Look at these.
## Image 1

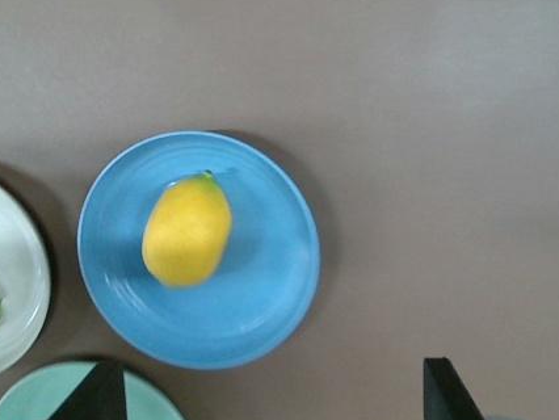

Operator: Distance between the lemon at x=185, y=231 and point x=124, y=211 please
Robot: In the real scene, the lemon at x=185, y=231 and point x=124, y=211 are separated by 8.6 centimetres, point to point.
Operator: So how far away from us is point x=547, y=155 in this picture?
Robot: The distance from the camera to point x=547, y=155 comes out to 38.2 centimetres.
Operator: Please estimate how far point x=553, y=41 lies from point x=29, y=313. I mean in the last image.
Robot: The actual distance between point x=553, y=41 and point x=29, y=313 is close to 47.9 centimetres.
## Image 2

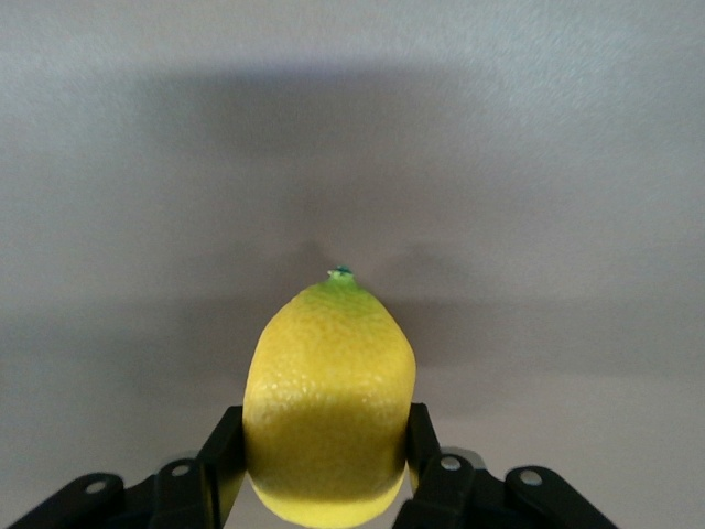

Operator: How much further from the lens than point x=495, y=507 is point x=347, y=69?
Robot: The additional distance from the camera to point x=347, y=69, beyond point x=495, y=507, is 5.5 centimetres.
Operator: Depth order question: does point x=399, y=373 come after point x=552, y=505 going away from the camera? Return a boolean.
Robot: true
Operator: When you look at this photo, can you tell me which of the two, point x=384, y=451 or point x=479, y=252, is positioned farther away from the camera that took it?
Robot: Between point x=384, y=451 and point x=479, y=252, the one lying at greater depth is point x=479, y=252.
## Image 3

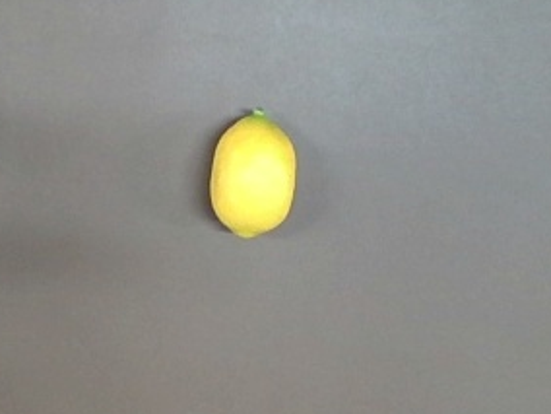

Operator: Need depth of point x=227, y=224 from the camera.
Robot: The distance between the lens and point x=227, y=224 is 53.9 centimetres.
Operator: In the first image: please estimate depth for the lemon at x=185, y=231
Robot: Measured from the camera, the lemon at x=185, y=231 is 36.8 centimetres away.
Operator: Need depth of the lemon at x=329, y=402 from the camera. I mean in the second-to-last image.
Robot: From where the picture was taken, the lemon at x=329, y=402 is about 13.6 centimetres away.
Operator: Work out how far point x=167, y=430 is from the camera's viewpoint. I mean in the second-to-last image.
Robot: The camera sees point x=167, y=430 at a depth of 23.5 centimetres.
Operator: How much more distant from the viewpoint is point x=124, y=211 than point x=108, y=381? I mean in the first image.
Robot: The range offset of point x=124, y=211 beyond point x=108, y=381 is 28.6 centimetres.
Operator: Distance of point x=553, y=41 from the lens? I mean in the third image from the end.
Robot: Point x=553, y=41 has a depth from the camera of 36.4 centimetres.
